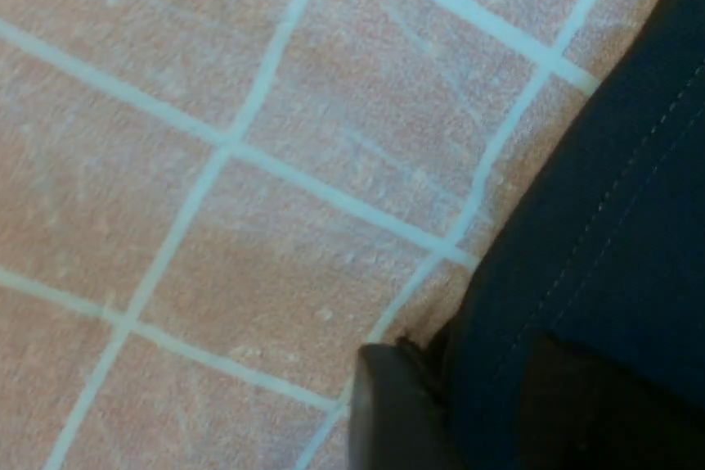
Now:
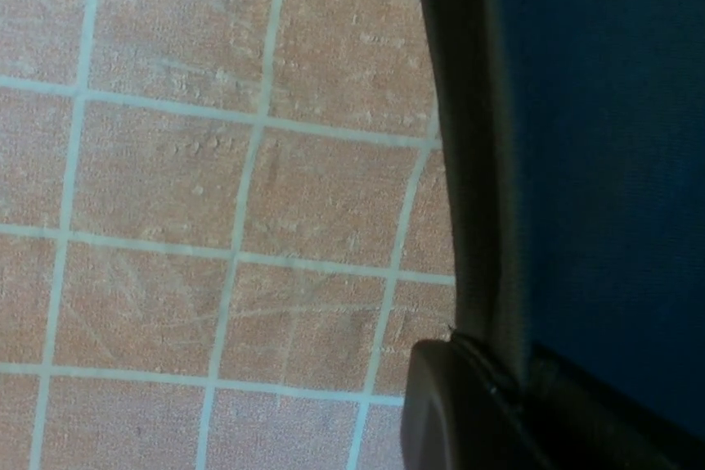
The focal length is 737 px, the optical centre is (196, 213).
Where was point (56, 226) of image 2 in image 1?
[121, 309]
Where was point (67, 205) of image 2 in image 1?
[149, 287]
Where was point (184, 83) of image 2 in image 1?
[369, 175]
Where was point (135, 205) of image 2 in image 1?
[239, 312]
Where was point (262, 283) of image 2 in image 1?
hidden
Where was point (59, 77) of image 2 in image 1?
[209, 113]
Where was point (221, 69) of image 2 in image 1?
[421, 170]
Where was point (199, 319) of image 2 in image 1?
out of view
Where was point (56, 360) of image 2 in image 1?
out of view
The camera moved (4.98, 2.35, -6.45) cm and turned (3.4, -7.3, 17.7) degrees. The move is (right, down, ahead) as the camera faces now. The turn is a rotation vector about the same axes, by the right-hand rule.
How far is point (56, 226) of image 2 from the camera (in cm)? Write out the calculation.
Same point in image 1: (121, 309)
Lens distortion: small
Corrected for the turn = (121, 309) rotated by (-3.4, 7.3, -17.7) degrees = (253, 357)
Parallax in x = 253 - 56 = 197 px
Pixels from centre = 253 - 196 = 57 px
Depth = (focal length · move right - pixels from centre · move ahead) / parallax = (737 · 4.98 - 57 · (-6.45)) / 197 = (3670.26 - (-367.65)) / 197 = 4037.91 / 197 = 20.5 cm
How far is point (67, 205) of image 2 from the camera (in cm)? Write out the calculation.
Same point in image 1: (149, 287)
Lens distortion: small
Corrected for the turn = (149, 287) rotated by (-3.4, 7.3, -17.7) degrees = (273, 327)
Parallax in x = 273 - 67 = 206 px
Pixels from centre = 273 - 196 = 77 px
Depth = (focal length · move right - pixels from centre · move ahead) / parallax = (737 · 4.98 - 77 · (-6.45)) / 206 = (3670.26 - (-496.65)) / 206 = 4166.91 / 206 = 20.2 cm
